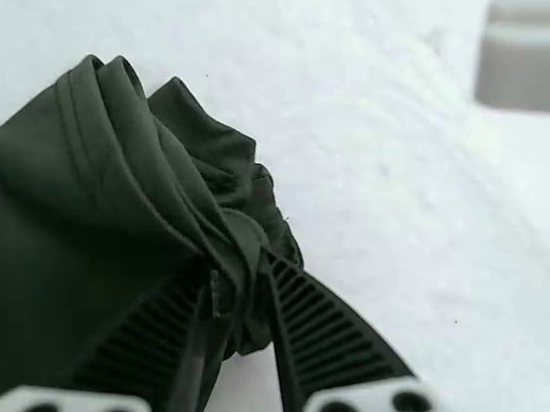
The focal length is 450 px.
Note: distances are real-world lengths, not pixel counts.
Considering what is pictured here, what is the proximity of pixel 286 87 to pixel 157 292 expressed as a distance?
0.449ft

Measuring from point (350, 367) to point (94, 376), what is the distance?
0.048 meters

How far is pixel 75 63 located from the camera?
0.689ft

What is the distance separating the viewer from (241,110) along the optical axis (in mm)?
214

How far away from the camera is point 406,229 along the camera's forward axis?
221mm

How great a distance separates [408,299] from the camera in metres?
0.224

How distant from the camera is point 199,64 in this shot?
21.1cm

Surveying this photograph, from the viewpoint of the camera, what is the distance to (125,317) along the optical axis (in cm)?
9.6

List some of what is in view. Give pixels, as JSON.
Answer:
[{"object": "dark green shirt", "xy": [66, 246]}]

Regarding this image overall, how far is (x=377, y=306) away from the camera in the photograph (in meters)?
0.224

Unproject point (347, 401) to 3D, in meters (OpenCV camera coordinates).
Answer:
(0.012, 0.032, 0.075)

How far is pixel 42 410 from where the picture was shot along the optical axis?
0.071 meters

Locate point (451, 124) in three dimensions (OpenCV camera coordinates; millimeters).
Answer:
(85, -39, 218)
